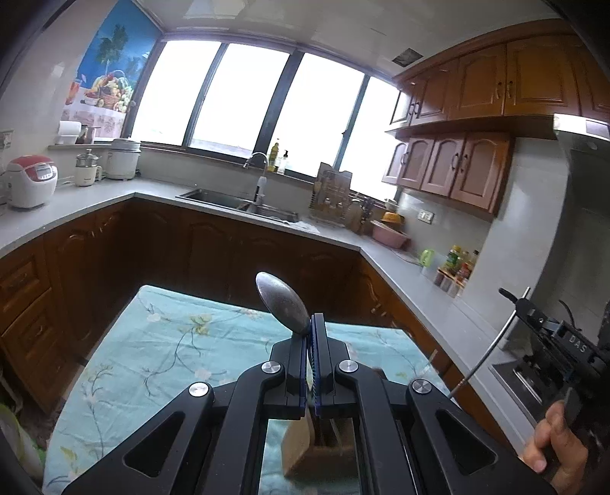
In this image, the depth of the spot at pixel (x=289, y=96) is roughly 1.62 m.
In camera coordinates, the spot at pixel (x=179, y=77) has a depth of 1.39 m.
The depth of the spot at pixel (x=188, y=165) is 1.66 m.
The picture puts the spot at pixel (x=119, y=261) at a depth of 1.16 m.
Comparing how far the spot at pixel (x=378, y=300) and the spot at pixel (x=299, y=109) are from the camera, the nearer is the spot at pixel (x=378, y=300).
